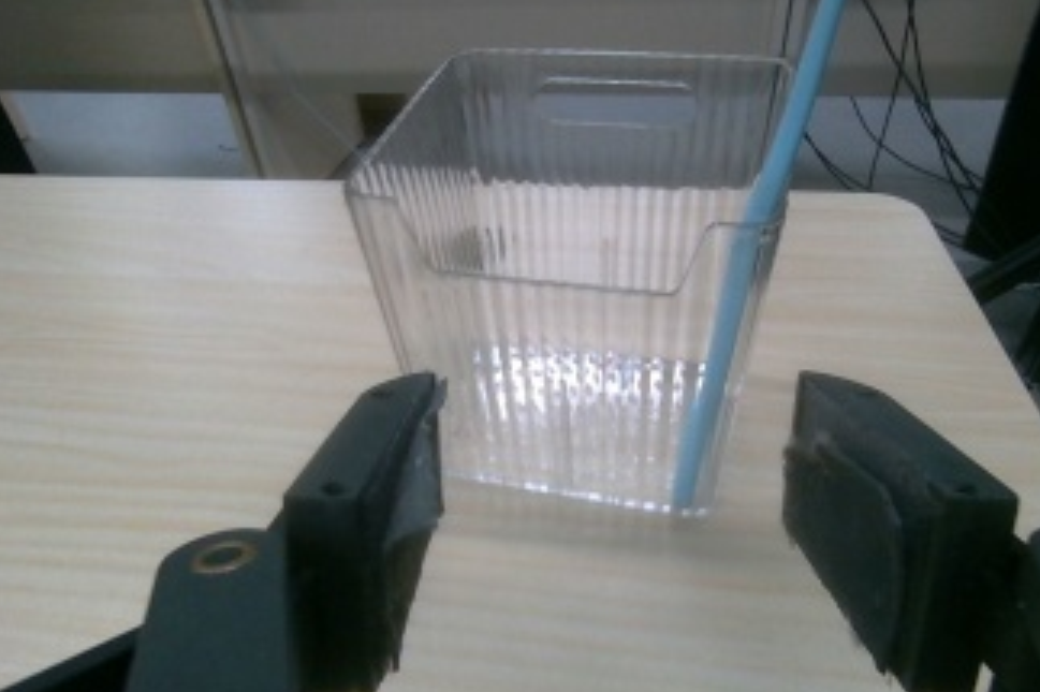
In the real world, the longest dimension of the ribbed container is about fourteen centimetres.
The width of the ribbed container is ten centimetres.
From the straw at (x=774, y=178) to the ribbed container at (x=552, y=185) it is eleven centimetres.
